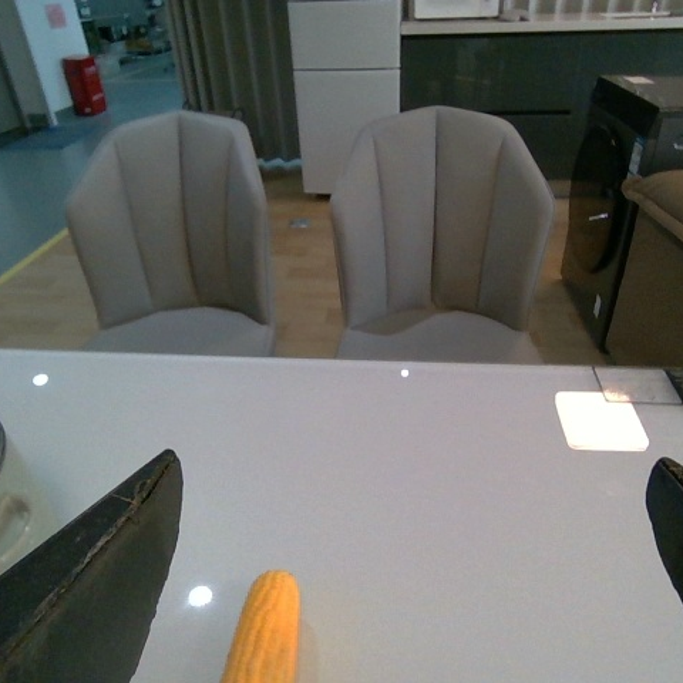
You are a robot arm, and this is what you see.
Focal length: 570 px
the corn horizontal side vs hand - Left
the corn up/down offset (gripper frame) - Down by 28.7 cm
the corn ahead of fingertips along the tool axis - 14.6 cm
